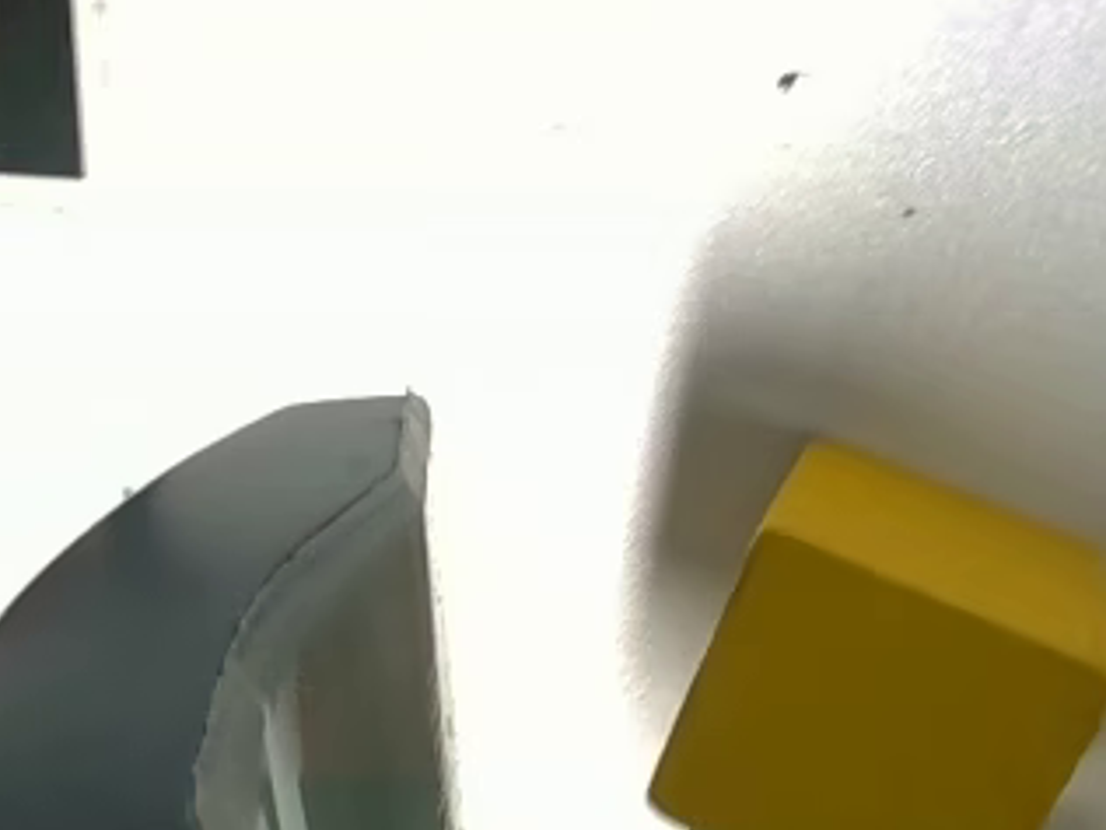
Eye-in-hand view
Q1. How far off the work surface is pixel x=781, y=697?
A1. 40 millimetres.

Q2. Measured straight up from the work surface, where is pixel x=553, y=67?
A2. 0 millimetres.

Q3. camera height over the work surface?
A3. 182 millimetres.

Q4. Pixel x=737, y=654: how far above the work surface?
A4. 40 millimetres.

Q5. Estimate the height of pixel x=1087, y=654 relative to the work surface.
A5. 37 millimetres.

